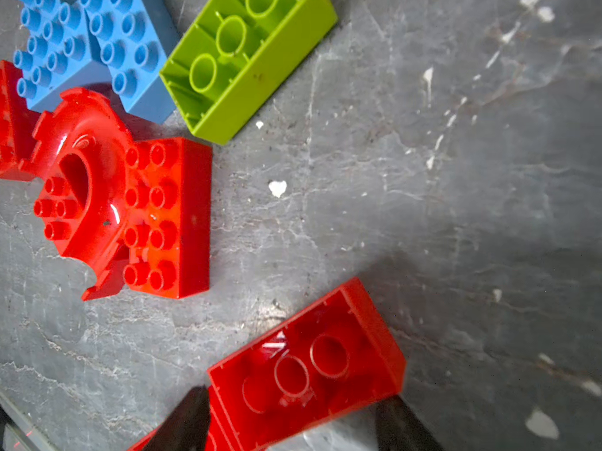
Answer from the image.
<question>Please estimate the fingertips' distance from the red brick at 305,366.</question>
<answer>0.011 m</answer>
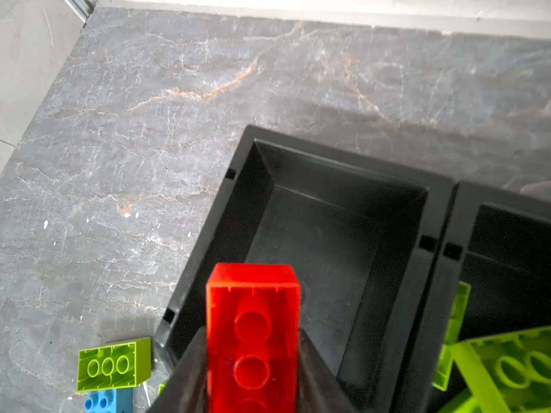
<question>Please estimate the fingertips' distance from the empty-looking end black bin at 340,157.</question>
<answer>0.099 m</answer>
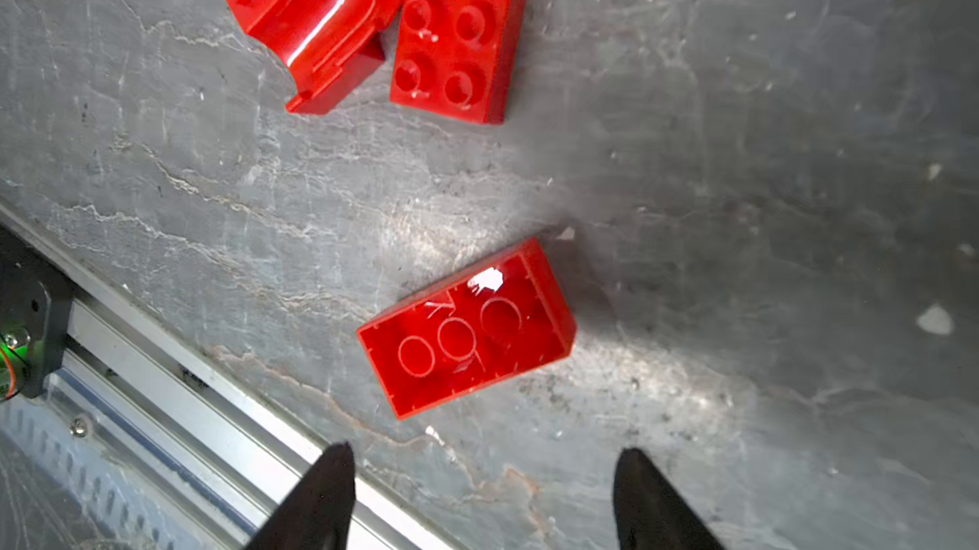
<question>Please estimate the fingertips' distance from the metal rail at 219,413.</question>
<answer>0.173 m</answer>
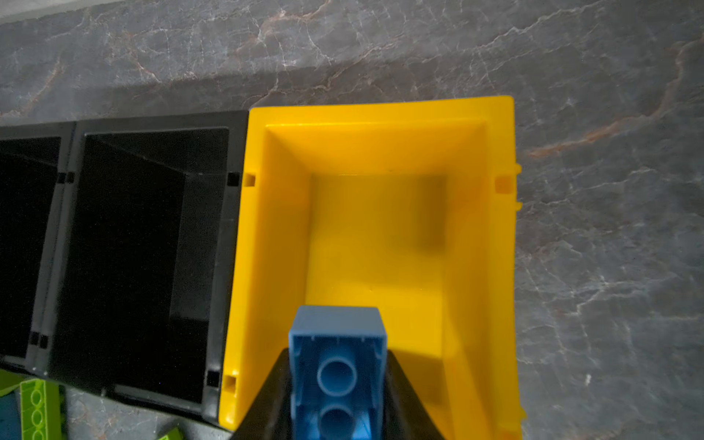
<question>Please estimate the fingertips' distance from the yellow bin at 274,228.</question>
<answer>0.067 m</answer>
